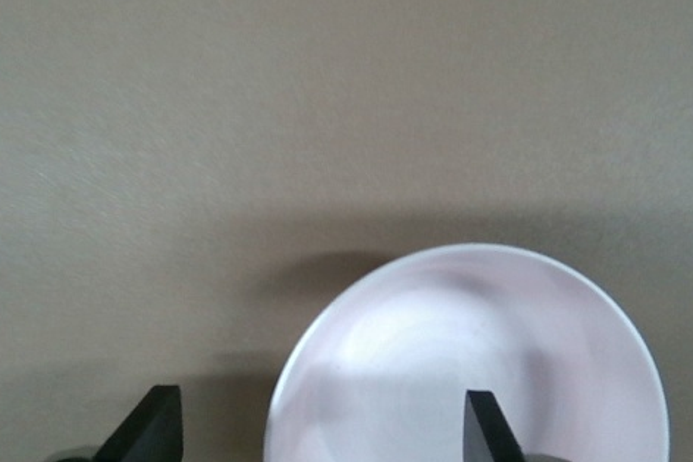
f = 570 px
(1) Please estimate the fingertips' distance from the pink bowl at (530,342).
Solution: About 85 mm straight-line.
